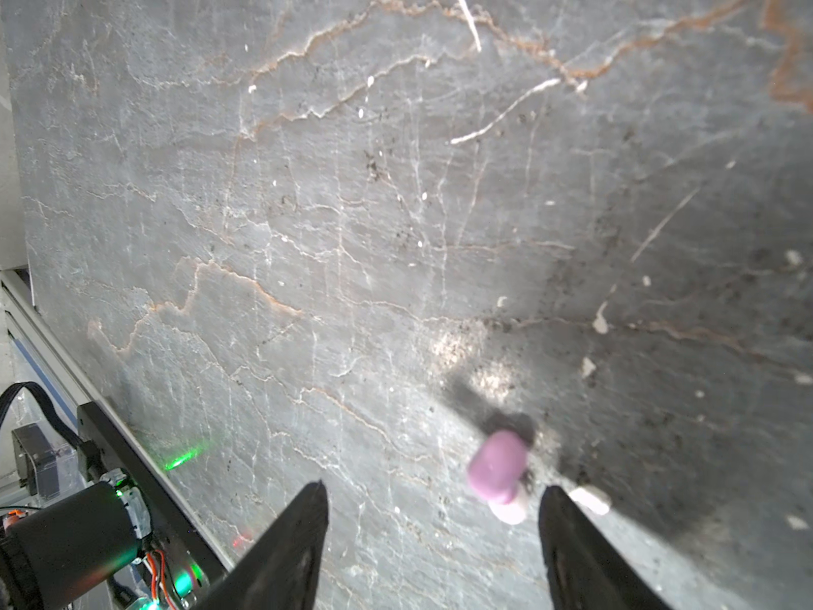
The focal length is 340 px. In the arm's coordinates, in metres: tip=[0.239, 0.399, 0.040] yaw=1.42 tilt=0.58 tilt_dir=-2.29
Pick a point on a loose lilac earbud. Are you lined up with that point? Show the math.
Loose lilac earbud: at (498, 468)
Where the gripper would land: (473, 455)
Gap right in the picture ≈ 0.009 m
Gap up in the picture ≈ -0.001 m
Picture right, in the arm's axes = (cos(yaw), sin(yaw)) = (cos(1.42), sin(1.42)) = (0.150, 0.989)
Picture up, in the arm's axes = (-sin(yaw), cos(yaw)) = (-0.989, 0.150)
Move = gap right × picture right + gap up × picture up = 0.009 × (0.150, 0.989) + (-0.001) × (-0.989, 0.150) = (0.002, 0.009) m
Goal = tip + move = (0.239, 0.399) + (0.002, 0.009) = (0.241, 0.408) m
Distance to move = √(0.002² + 0.009²) = 0.009 m
Lined up (within 0.02 m)? 0.009 < 0.02, so yes
